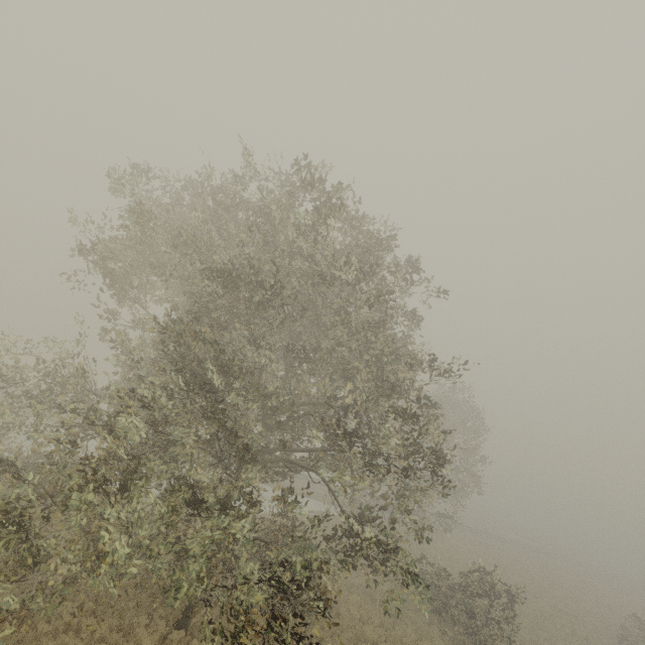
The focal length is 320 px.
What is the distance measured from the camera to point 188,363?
27.2 ft

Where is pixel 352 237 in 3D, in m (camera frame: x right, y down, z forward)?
(1.02, -2.91, 11.02)

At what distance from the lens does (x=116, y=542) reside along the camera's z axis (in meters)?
6.37

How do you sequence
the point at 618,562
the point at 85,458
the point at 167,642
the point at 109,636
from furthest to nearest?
the point at 618,562
the point at 167,642
the point at 109,636
the point at 85,458

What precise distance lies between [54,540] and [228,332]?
664 cm

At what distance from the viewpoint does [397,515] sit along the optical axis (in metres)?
10.9

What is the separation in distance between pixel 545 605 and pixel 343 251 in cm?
3262

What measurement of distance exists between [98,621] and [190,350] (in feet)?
21.2

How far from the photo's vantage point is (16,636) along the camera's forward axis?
793 cm

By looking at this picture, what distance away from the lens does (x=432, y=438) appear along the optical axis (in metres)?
10.1

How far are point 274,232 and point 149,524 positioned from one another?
31.6 feet

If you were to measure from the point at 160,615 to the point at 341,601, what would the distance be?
816cm

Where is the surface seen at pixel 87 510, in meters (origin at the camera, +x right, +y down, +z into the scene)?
(-5.29, 4.22, 7.25)

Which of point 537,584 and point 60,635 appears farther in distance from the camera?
point 537,584

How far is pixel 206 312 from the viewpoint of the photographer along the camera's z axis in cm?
1003

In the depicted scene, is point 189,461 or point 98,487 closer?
point 98,487

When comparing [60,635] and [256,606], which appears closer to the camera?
[60,635]

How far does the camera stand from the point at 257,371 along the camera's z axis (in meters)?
12.4

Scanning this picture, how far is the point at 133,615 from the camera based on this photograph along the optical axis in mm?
10000

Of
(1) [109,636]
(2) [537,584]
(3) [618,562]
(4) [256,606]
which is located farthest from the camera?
(3) [618,562]
